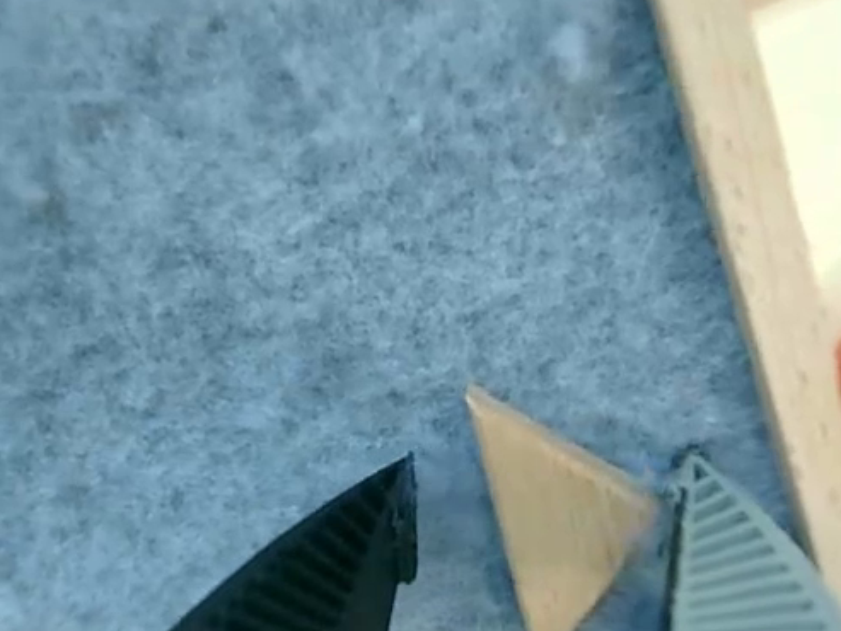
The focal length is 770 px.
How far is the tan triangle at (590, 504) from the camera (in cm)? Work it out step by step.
Physical size ≈ 2.2 cm
Opposite edges: (501, 528), (641, 492)
Size in pixels = √((641 − 501)² + (528 − 492)²) = 145 px
Depth = focal length × physical size ÷ size in pixels = 770 × 2.2 ÷ 145 = 11.7 cm
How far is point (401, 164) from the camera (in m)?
0.106
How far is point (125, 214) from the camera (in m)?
0.112
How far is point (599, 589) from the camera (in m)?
0.120
